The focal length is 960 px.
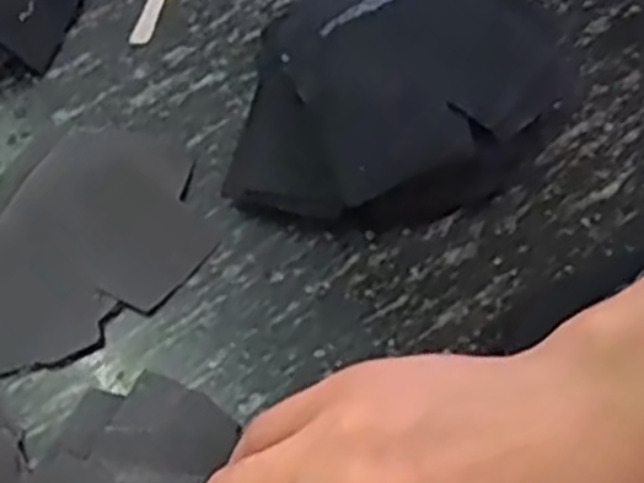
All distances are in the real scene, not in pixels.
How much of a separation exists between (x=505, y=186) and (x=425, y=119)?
1.79 inches

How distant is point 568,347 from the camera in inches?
10.56

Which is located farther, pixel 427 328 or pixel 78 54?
pixel 78 54

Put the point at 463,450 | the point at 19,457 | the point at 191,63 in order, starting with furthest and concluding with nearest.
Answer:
the point at 191,63 → the point at 19,457 → the point at 463,450

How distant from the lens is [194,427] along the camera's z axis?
32.3 cm

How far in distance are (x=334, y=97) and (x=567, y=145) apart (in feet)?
0.310

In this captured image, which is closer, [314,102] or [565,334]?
[565,334]

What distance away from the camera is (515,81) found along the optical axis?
13.90 inches

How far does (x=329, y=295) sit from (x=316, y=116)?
0.211ft

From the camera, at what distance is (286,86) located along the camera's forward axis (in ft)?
1.127

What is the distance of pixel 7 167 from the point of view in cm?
36.5

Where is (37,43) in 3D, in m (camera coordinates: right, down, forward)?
(-0.113, -0.078, 0.377)

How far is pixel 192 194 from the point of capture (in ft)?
1.171

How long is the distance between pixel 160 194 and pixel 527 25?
0.502ft

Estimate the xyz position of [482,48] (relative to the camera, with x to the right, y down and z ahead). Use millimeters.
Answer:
(58, -70, 350)

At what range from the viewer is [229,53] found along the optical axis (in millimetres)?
383

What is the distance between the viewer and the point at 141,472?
0.317 m

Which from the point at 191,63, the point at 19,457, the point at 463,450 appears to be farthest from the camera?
the point at 191,63

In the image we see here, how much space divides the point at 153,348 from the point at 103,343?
0.017 metres

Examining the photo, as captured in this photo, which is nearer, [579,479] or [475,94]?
[579,479]

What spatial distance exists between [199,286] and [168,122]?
7.0 cm

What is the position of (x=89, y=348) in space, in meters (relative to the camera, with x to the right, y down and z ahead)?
(-0.082, 0.038, 0.336)

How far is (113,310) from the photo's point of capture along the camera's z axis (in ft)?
1.116
